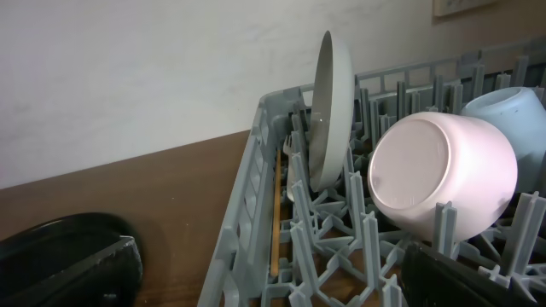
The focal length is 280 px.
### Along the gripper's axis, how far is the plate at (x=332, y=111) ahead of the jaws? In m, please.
0.162 meters

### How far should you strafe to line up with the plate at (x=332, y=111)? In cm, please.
5.2 centimeters right

